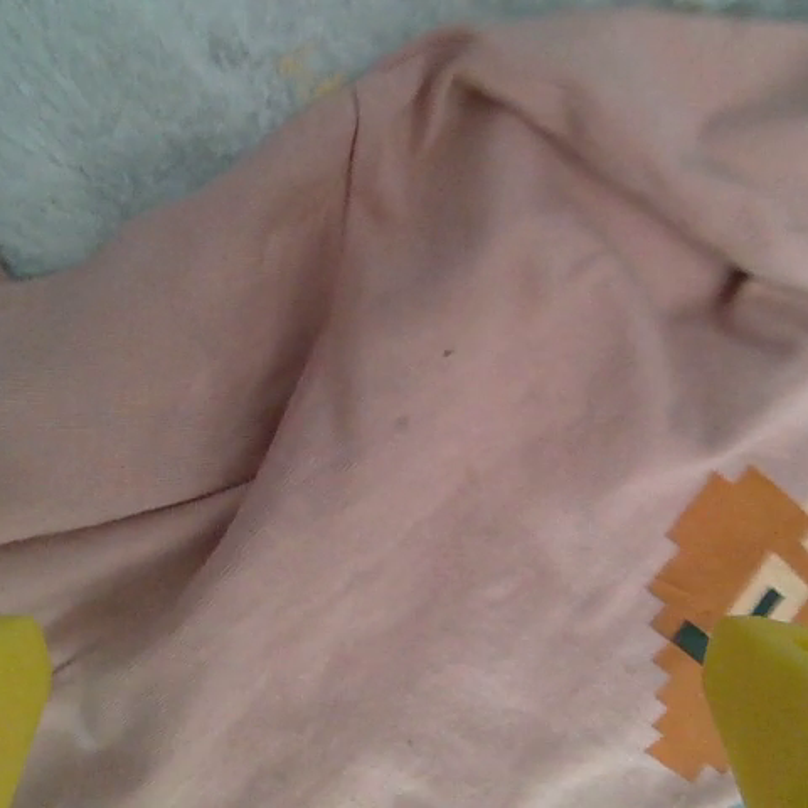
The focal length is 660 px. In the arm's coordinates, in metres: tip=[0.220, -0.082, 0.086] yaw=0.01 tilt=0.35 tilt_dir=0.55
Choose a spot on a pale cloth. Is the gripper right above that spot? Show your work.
Pale cloth: at (329, 470)
Where the gripper would land: (297, 501)
Gap right in the picture ~ 0.007 m
Gap up in the picture ~ 0.006 m
Picture right, in the arm's axes = (cos(yaw), sin(yaw)) = (cos(0.01), sin(0.01)) = (1.000, 0.010)
Picture up, in the arm's axes = (-sin(yaw), cos(yaw)) = (-0.010, 1.000)
Move = gap right * picture right + gap up * picture up = 0.007 * (1.000, 0.010) + 0.006 * (-0.010, 1.000) = (0.007, 0.006) m
Target = tip + move = (0.220, -0.082) + (0.007, 0.006) = (0.227, -0.076) m
Distance to move = sqrt(0.007**2 + 0.006**2) = 0.009 m
Lined up (within 0.02 m)? 0.009 < 0.02, so yes
